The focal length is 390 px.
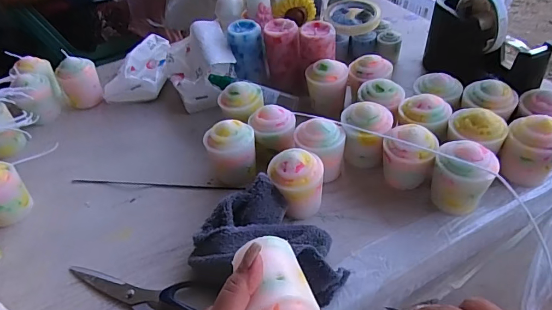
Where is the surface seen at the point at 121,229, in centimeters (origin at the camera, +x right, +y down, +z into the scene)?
(-17.6, 8.5, 44.5)

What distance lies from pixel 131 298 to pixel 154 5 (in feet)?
3.989

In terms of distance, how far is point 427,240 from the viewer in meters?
0.395

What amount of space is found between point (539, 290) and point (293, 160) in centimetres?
29.2

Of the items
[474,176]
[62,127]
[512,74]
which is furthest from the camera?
[62,127]

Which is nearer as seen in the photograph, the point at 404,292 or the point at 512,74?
the point at 404,292

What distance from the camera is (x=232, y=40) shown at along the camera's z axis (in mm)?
567

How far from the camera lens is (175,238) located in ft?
1.404

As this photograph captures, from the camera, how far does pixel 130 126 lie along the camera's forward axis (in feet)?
1.859

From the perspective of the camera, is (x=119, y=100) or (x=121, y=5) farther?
(x=121, y=5)

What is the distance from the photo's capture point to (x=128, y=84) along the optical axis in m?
0.588

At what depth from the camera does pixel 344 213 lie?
43.2 cm

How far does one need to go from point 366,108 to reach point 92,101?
0.423 metres

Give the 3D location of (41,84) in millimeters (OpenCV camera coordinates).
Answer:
(-343, -103, 569)

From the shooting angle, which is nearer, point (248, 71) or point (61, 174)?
point (61, 174)

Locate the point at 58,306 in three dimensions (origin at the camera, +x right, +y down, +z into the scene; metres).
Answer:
(-0.211, 0.147, 0.378)

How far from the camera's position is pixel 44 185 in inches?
19.56

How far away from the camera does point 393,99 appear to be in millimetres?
474

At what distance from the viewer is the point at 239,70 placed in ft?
1.966

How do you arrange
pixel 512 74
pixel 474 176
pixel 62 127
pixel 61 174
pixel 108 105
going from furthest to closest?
pixel 108 105 → pixel 62 127 → pixel 61 174 → pixel 512 74 → pixel 474 176

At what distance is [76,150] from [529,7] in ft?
8.510

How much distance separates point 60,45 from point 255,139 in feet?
3.632

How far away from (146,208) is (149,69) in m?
0.270
